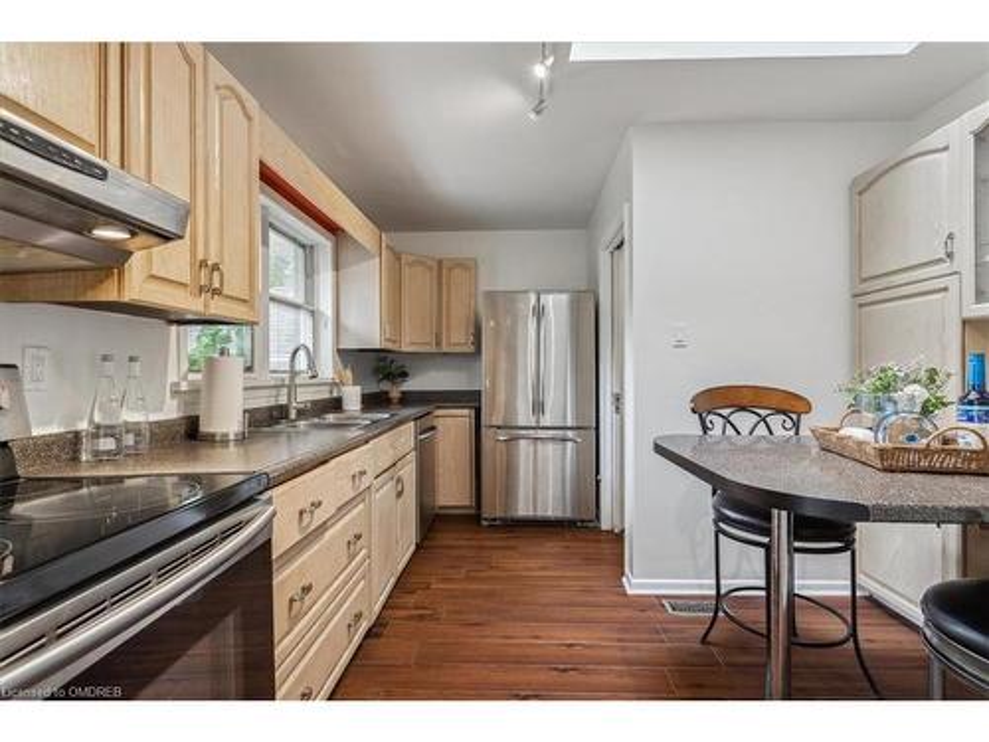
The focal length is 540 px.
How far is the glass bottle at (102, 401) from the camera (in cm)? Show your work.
Edges: (104, 354), (103, 459)
Real size ≈ 29.5 cm
Size in pixels = √((104 - 103)² + (459 - 354)²) = 105 px
Distance from the camera = focal length · real size / size in pixels = 540 · 29.5 / 105 = 151.7 cm
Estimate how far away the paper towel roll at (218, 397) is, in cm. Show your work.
Edges: (222, 354), (220, 441)
Real size ≈ 30.3 cm
Size in pixels = √((222 - 220)² + (441 - 354)²) = 87 px
Distance from the camera = focal length · real size / size in pixels = 540 · 30.3 / 87 = 188.1 cm
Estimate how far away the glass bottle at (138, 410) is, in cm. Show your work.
Edges: (136, 355), (136, 453)
Real size ≈ 30.2 cm
Size in pixels = 453 - 355 = 98 px
Distance from the camera = focal length · real size / size in pixels = 540 · 30.2 / 98 = 166.4 cm
